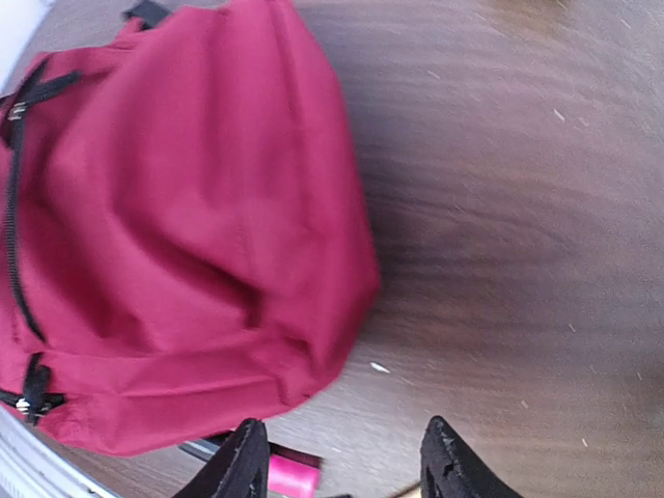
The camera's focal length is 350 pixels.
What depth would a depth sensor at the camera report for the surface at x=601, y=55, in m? 0.229 metres.
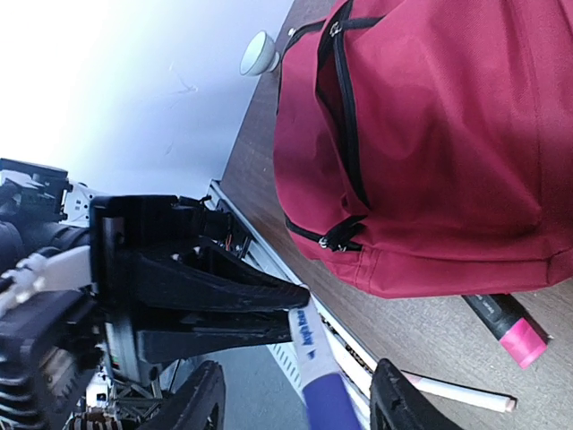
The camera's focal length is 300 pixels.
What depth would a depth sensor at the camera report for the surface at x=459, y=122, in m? 0.165 metres.
